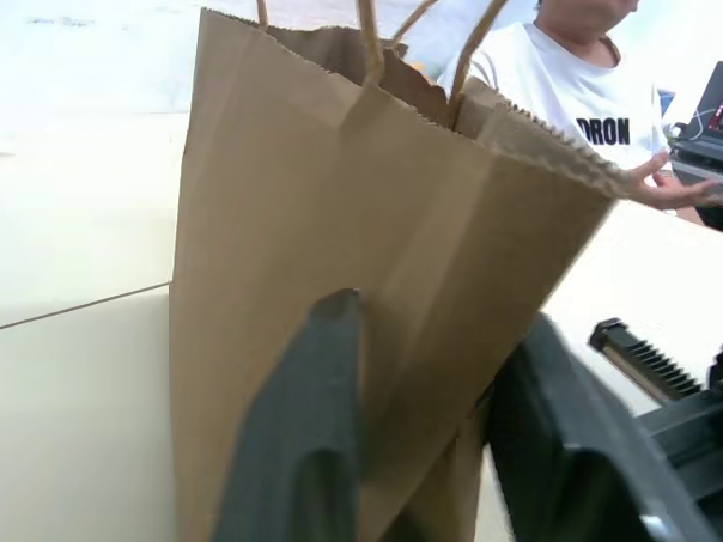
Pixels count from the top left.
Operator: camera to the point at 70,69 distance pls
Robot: approx. 587mm
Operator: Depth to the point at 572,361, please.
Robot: approx. 68mm
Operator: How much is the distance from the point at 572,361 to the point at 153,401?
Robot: approx. 212mm
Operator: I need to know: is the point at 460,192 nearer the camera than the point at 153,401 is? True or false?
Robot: true
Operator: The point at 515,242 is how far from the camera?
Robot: approx. 63mm
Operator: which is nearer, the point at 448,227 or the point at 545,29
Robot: the point at 448,227
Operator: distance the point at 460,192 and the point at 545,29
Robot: approx. 970mm
